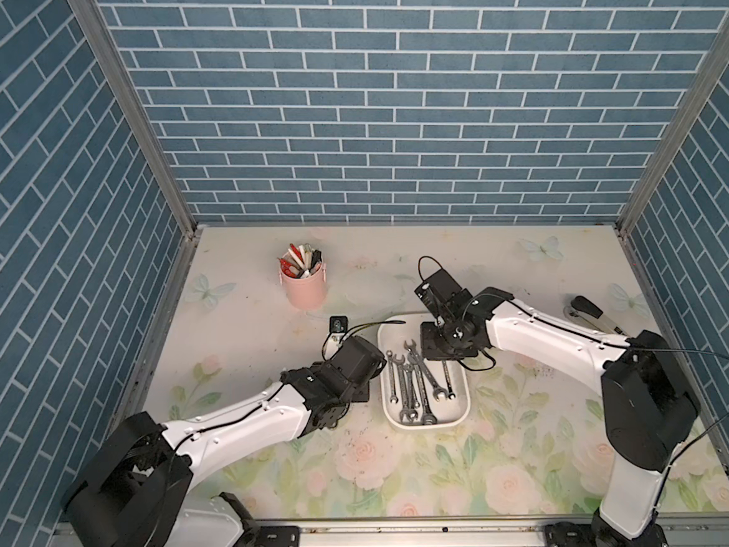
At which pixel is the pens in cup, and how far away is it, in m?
(302, 260), 1.032 m
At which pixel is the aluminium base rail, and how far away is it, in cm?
(428, 546), 76.6 cm
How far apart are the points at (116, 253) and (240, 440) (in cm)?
63.1
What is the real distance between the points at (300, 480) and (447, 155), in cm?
76.8
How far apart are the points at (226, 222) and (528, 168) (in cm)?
81.7
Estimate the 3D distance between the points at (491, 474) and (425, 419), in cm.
15.5
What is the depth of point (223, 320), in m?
1.05
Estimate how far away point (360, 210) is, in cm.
123.6
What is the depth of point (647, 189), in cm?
116.5
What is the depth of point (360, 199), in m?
1.20
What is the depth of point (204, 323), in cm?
104.6
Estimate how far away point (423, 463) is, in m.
0.84
